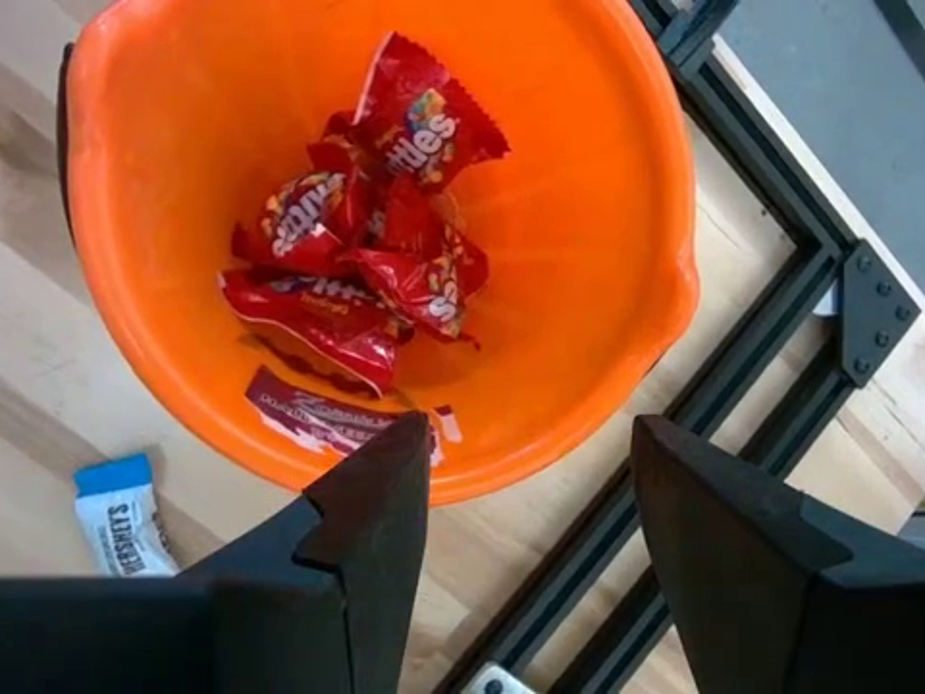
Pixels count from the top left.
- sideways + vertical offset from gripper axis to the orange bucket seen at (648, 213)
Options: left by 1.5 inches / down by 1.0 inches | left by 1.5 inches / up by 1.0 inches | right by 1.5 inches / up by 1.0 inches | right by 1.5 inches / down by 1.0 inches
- right by 1.5 inches / up by 1.0 inches
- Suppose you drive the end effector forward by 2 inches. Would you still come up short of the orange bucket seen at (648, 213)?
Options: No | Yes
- Yes
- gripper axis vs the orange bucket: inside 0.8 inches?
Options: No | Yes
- No
